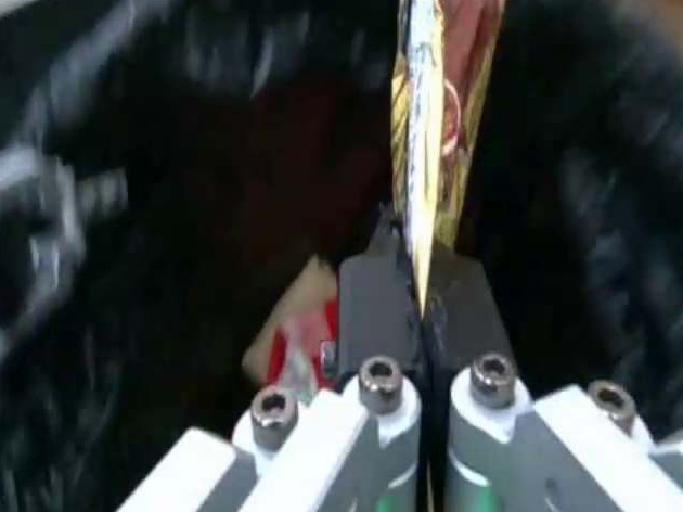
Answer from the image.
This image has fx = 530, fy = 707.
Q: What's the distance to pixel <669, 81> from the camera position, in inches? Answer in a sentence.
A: Along the camera's viewing axis, pixel <669, 81> is 7.6 inches out.
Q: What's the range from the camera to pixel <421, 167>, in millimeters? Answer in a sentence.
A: Pixel <421, 167> lies at roughly 126 millimeters from the camera.
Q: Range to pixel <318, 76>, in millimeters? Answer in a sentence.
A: Pixel <318, 76> has a depth from the camera of 260 millimeters.
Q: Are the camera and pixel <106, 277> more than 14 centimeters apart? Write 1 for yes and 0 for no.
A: 1
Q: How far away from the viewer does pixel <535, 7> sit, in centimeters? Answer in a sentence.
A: Pixel <535, 7> is at a depth of 20.3 centimeters.
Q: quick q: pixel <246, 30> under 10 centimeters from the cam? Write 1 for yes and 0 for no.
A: 0
